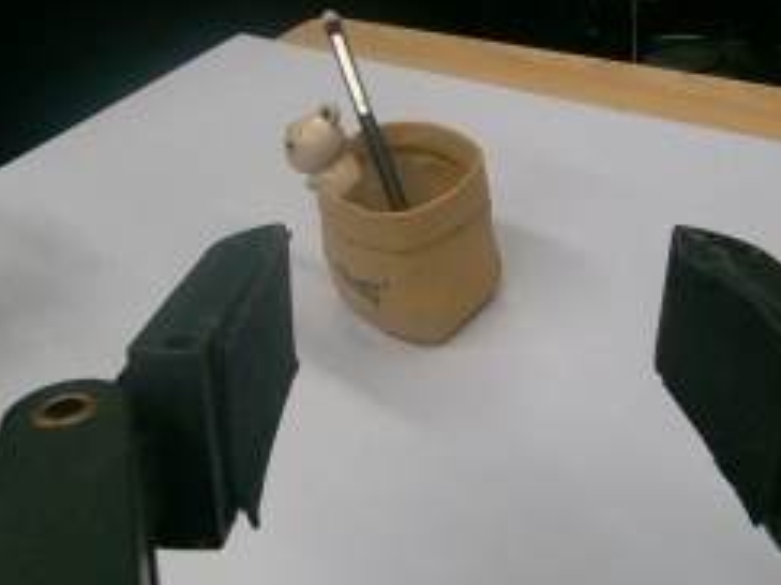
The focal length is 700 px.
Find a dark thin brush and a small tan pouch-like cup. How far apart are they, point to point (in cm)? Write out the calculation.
Dark thin brush: pixel (364, 114), depth ≈ 32.3 cm
Small tan pouch-like cup: pixel (409, 252), depth ≈ 28.5 cm
Gap across the image ≈ 6.7 cm
Depth gap = 32.3 − 28.5 = 3.8 cm
Distance = √(gap across the image² + depth gap²) = √(6.7² + 3.8²) = 7.7 cm
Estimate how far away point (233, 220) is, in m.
0.434
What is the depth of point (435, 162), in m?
0.334
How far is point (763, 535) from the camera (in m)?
0.229
